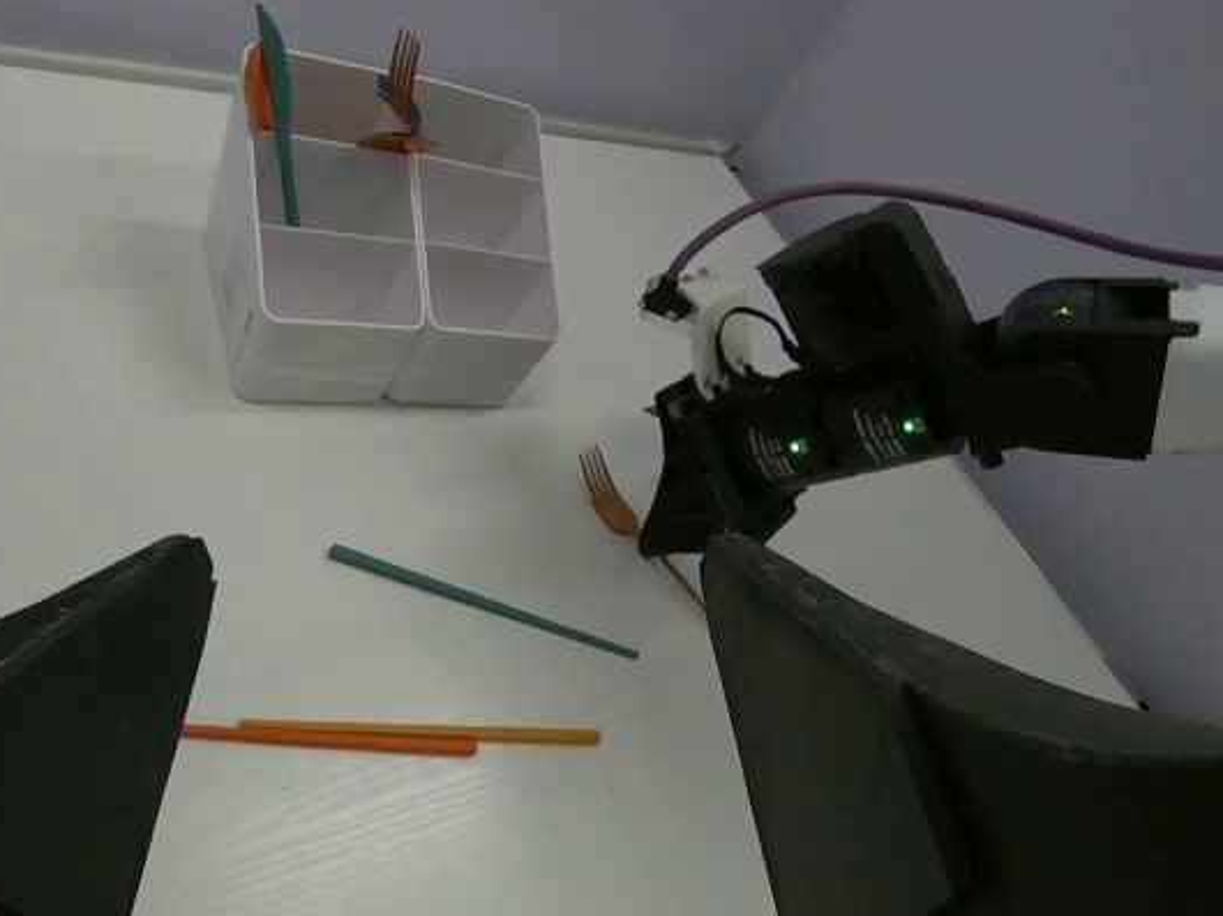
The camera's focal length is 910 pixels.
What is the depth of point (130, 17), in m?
0.649
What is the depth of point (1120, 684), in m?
0.728
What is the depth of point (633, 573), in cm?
56.8
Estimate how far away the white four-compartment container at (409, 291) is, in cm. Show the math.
True span ≈ 21.0 cm
Edges: (209, 226), (548, 232)
Span in pixels = √((548 - 209)² + (232 - 226)²) = 339 px
Depth = focal length × true span / span in pixels = 910 × 21.0 / 339 = 56.4 cm
